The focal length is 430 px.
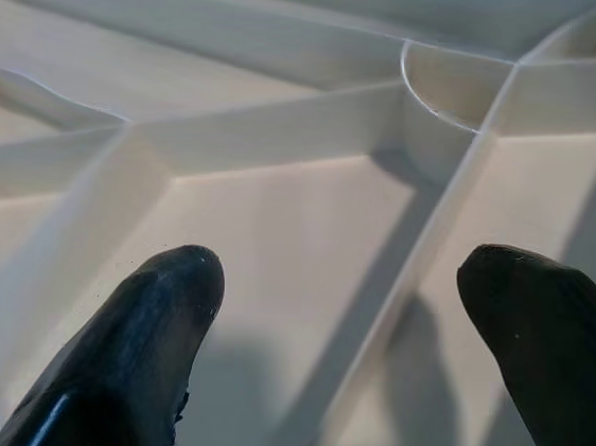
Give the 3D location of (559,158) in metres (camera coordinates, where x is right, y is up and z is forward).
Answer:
(0.082, 0.020, 0.132)

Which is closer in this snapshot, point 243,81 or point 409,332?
point 409,332

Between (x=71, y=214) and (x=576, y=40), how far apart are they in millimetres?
183

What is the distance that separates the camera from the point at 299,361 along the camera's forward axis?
11.6cm

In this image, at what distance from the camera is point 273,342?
12.1cm

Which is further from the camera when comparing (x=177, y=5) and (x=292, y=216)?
(x=177, y=5)

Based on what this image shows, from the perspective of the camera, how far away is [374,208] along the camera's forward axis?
0.460ft

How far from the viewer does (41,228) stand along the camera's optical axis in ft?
0.484

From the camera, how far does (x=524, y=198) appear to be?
5.01 inches

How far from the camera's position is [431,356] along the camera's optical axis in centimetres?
10.7

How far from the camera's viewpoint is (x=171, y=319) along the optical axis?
0.073 meters

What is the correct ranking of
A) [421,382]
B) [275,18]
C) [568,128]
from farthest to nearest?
[275,18] > [568,128] > [421,382]

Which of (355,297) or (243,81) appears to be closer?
(355,297)

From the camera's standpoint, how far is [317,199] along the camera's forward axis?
14.9 centimetres

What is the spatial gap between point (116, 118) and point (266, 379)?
116mm

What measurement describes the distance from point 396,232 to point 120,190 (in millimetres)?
102

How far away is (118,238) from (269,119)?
0.071m

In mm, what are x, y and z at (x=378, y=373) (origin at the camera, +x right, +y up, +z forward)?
(21, -39, 109)

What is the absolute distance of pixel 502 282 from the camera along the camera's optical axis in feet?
0.279

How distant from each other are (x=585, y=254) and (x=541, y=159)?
3.4 centimetres

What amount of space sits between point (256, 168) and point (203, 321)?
80mm

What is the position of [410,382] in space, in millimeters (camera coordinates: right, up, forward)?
(28, -40, 105)

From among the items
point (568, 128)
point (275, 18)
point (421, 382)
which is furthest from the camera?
point (275, 18)
